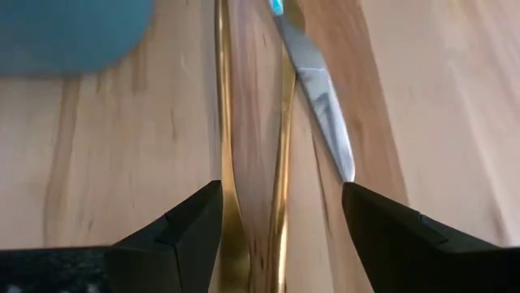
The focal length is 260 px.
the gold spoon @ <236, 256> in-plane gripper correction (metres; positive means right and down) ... [-0.024, +0.039]
